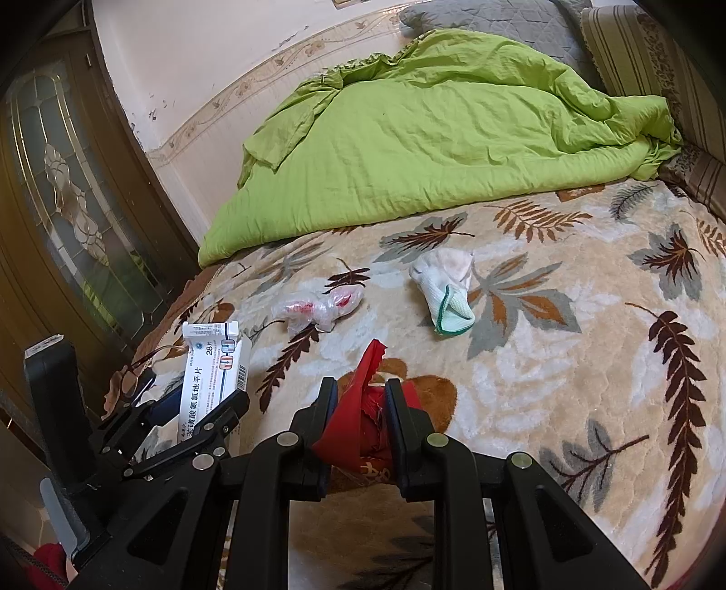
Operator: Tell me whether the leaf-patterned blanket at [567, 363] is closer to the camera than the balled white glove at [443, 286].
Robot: yes
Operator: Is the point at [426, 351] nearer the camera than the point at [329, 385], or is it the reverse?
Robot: the point at [329, 385]
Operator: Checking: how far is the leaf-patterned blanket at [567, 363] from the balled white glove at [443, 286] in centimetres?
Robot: 13.0 cm
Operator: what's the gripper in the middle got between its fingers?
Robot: it seems to be holding a red packet or wrapper with some gold markings.
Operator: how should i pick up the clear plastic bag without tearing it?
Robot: pinch it gently, don't yank
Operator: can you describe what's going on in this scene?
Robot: it's a bed or similar soft surface covered in a beige blanket with a leaf pattern, with a bright green quilt bunched up toward the back. a few small things are lying on it, including a crumpled plastic bag and a white bundle with green trim. black gripper parts fill the front, and there's a door with decorative glass on the left.
